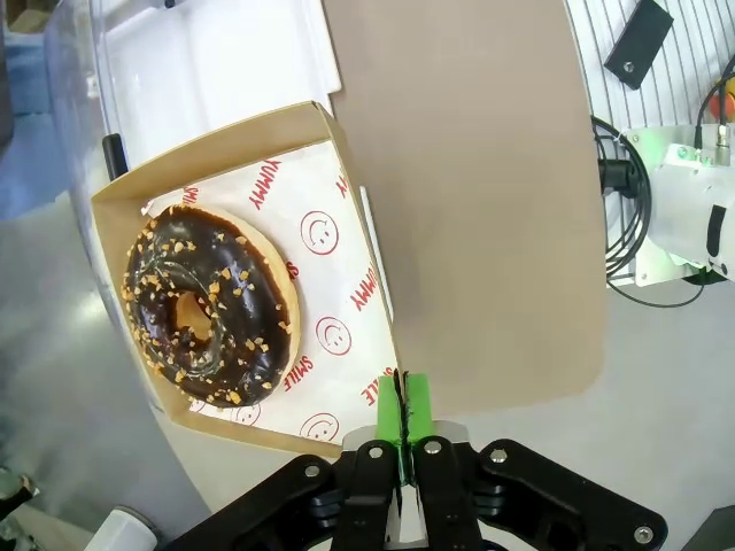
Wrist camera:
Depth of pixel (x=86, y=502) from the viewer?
Roughly 2385 mm.
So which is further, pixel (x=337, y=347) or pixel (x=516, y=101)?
Pixel (x=516, y=101).
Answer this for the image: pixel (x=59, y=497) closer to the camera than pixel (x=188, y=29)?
No.
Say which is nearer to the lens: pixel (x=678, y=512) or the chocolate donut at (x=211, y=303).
The chocolate donut at (x=211, y=303).
